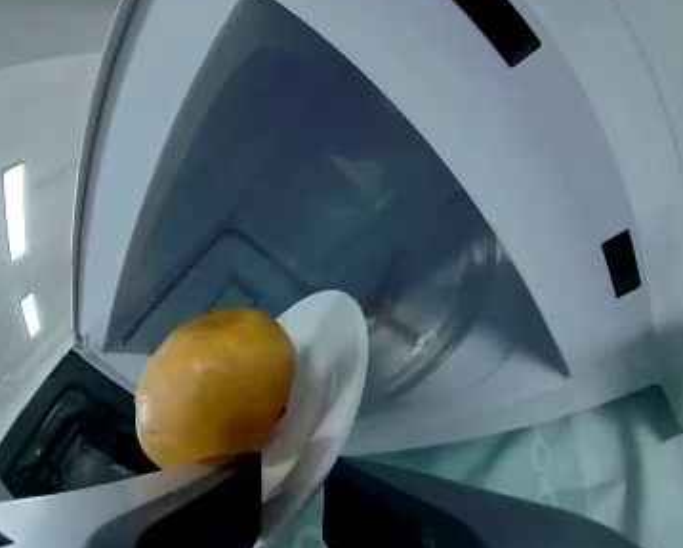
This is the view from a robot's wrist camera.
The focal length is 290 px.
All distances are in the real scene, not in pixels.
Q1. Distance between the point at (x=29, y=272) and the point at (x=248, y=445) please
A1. Looks like 456 cm.

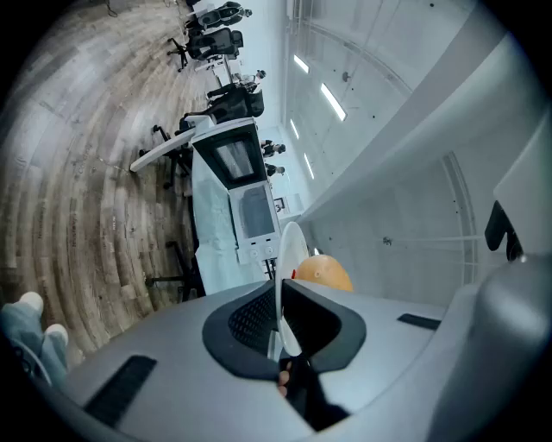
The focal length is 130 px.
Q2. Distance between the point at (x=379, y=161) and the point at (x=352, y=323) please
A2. Looks like 162 cm.

